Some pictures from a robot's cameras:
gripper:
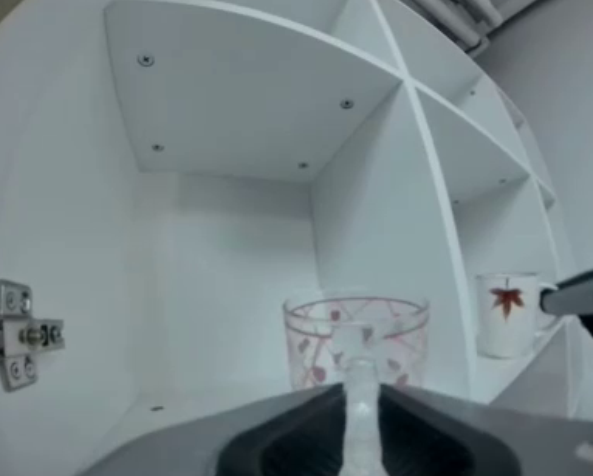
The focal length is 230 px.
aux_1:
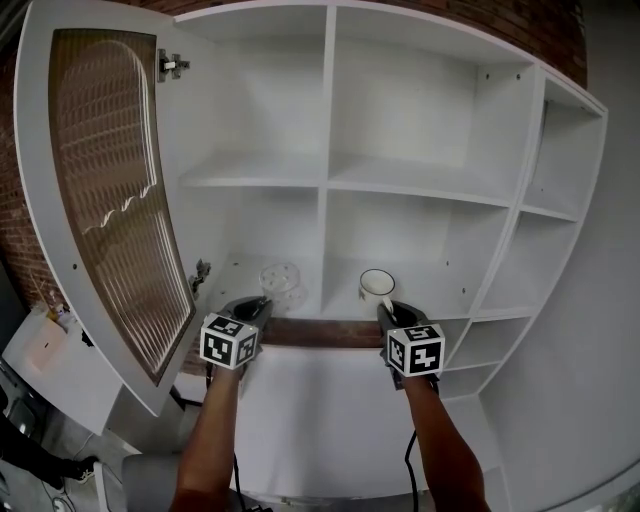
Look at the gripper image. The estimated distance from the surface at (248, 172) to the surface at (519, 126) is 90.1 centimetres.
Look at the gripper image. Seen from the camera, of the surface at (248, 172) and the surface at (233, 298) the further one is the surface at (248, 172).
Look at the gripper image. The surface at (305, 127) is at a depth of 29.0 centimetres.
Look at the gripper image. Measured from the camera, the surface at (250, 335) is 31.7 centimetres away.
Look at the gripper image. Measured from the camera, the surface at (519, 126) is 55.6 centimetres away.
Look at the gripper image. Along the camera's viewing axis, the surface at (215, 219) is 35.3 centimetres out.
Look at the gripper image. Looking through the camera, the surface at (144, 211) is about 32.1 centimetres away.
